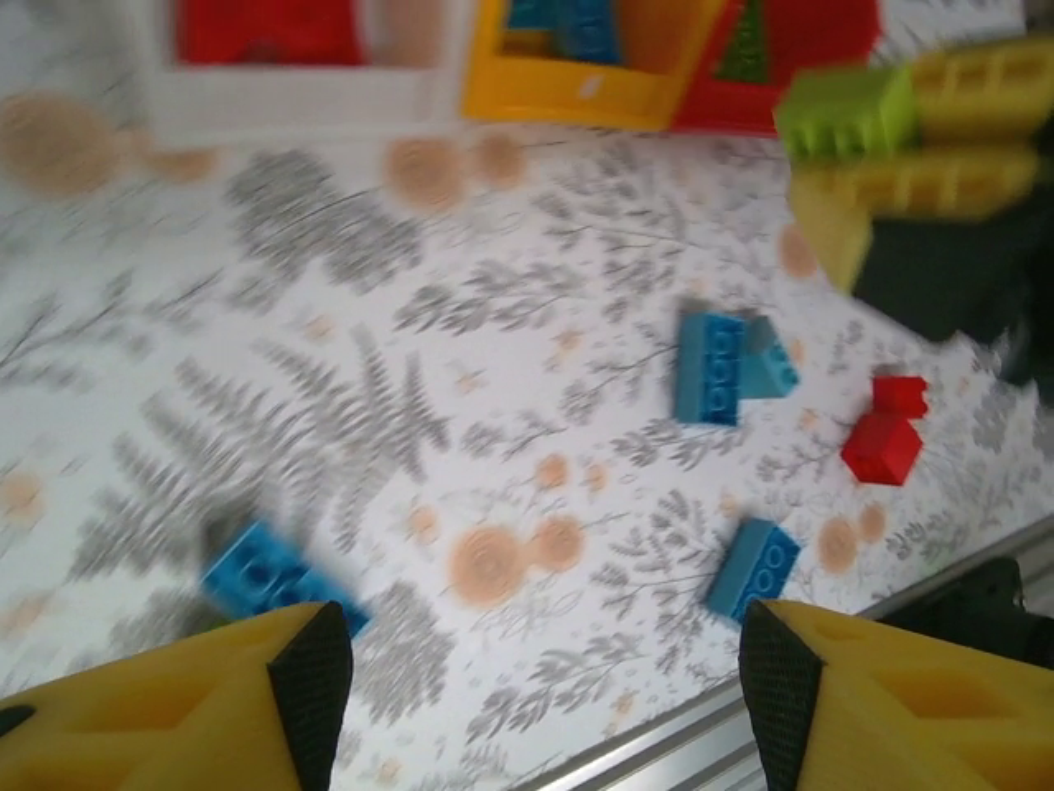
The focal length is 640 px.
Prompt: Is the blue studded plastic brick at <763, 552> less than 0.6 in wide?
Response: No.

Prompt: In the camera's frame, what displacement brings the blue studded plastic brick at <763, 552> to where the red lego at <883, 445> is? Give left/right, up/down and forward/back. Report lengths in inches.
Response: 3.8 in right; 2.3 in up; 1.8 in forward.

